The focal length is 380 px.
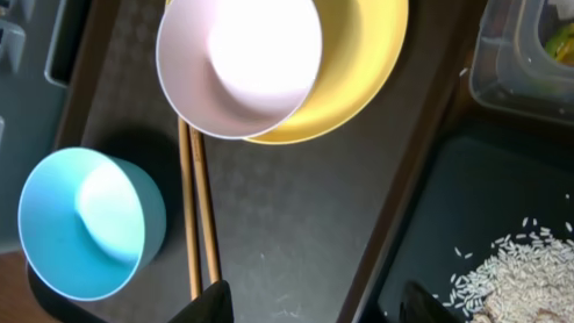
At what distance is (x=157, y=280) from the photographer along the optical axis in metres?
0.333

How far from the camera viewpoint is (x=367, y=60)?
272 millimetres

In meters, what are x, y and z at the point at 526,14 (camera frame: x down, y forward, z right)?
(-0.065, 0.161, 0.106)

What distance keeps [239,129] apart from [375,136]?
0.099 meters

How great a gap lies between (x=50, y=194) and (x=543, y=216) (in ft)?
1.246

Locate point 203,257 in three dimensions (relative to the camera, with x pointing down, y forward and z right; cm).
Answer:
(8.1, 31.9, -6.9)

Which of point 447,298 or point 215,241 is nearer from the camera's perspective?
point 447,298

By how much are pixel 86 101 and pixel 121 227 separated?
0.116 m

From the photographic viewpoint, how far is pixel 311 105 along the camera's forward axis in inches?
11.27

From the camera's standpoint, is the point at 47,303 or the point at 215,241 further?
the point at 47,303

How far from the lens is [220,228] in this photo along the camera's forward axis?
12.41 inches

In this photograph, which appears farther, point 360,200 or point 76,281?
point 76,281

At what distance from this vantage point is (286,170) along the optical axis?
298 millimetres

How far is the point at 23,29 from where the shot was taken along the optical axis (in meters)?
0.299

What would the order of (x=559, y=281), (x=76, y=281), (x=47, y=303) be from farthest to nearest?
(x=47, y=303) → (x=76, y=281) → (x=559, y=281)

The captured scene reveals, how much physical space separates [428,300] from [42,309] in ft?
1.365

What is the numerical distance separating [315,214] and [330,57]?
0.392ft

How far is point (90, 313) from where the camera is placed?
1.163 feet

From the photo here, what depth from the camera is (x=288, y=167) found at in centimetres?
29.7

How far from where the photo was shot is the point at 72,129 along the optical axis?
0.348m

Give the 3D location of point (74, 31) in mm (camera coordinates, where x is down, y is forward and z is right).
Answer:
(-109, 332, -178)

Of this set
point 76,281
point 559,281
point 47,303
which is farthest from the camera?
point 47,303
